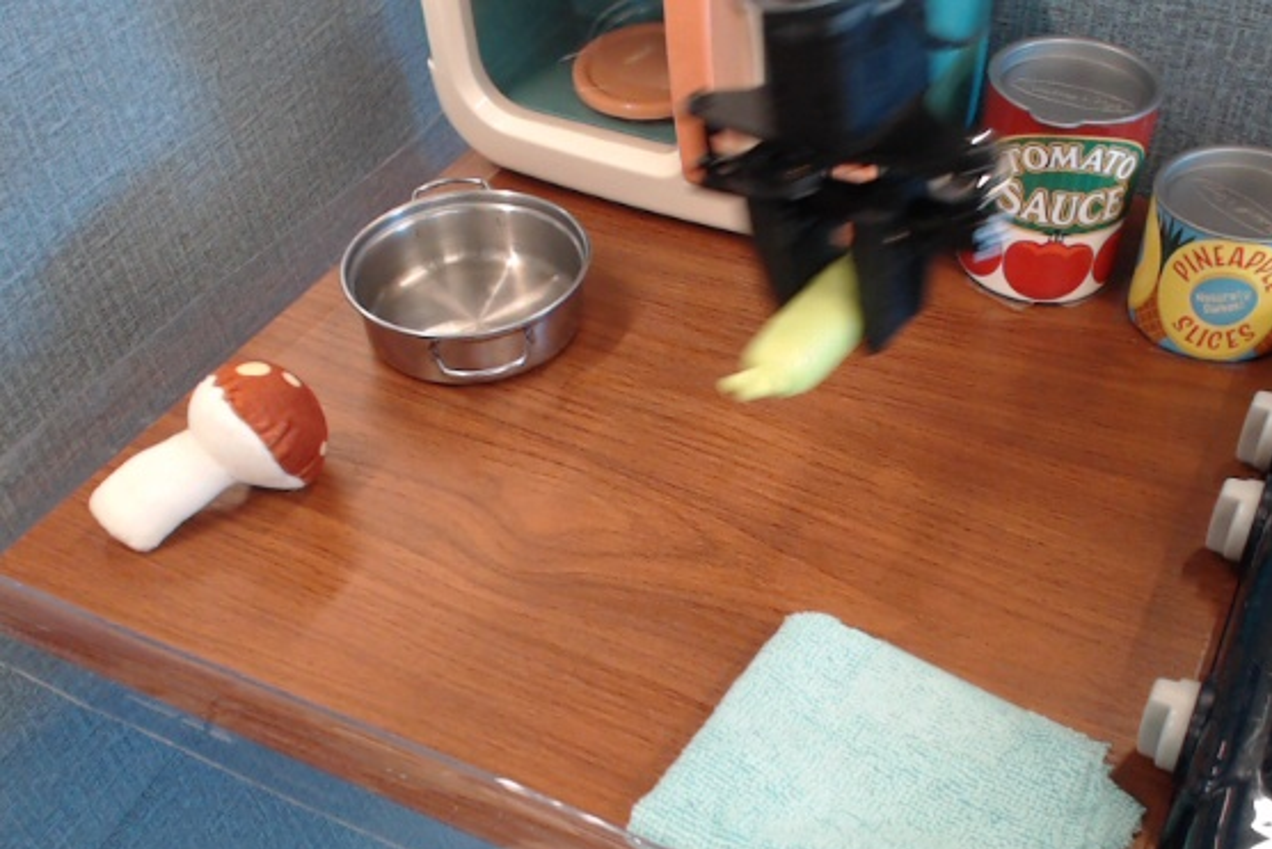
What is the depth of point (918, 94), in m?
0.39
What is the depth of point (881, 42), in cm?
36.8
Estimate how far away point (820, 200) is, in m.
0.41
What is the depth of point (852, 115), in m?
0.37
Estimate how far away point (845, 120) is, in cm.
37.1
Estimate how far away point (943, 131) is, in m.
0.38
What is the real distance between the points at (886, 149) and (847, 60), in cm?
2.9
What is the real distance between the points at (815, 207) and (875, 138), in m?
0.03
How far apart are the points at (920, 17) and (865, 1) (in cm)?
3.9
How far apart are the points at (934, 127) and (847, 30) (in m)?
0.04
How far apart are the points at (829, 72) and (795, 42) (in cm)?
1.2
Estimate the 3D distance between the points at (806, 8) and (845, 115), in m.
0.03
